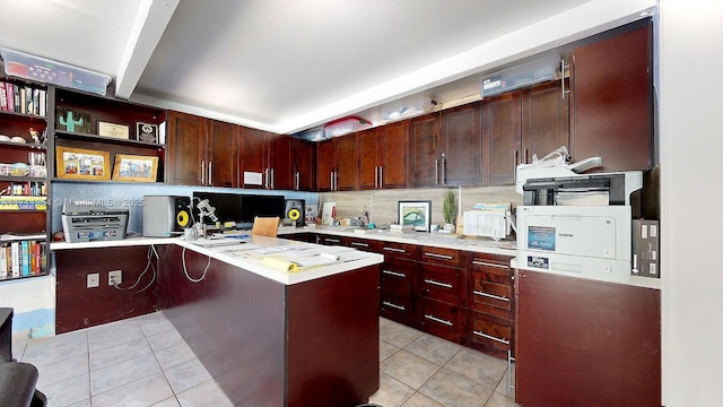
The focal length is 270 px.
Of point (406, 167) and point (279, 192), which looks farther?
point (279, 192)

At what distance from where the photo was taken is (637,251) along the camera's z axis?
4.35ft

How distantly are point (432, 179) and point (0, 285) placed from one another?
4.15 metres

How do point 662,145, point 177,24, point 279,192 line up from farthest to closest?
point 279,192 > point 177,24 > point 662,145

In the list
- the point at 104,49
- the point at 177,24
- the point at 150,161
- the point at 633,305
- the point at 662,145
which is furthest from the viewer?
the point at 150,161

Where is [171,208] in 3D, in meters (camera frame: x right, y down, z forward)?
(-2.03, 0.05, 2.85)

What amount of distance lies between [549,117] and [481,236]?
1206mm

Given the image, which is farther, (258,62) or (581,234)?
(258,62)

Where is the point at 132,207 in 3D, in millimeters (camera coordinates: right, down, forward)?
(-2633, 46, 3070)

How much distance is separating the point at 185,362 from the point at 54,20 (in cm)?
265

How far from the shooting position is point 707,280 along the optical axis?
1.37 feet

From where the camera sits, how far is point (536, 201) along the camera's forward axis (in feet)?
5.44

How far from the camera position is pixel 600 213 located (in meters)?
1.36

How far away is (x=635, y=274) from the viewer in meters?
1.34

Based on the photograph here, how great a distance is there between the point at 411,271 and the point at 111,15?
3.09 meters

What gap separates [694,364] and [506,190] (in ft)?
8.23

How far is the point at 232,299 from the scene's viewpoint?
160cm

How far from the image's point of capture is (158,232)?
2828 millimetres

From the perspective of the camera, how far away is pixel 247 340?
4.75ft

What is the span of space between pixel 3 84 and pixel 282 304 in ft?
10.5

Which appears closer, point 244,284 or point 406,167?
point 244,284

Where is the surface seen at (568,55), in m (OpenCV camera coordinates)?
(1.56, -1.11, 2.01)

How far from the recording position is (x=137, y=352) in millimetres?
2211
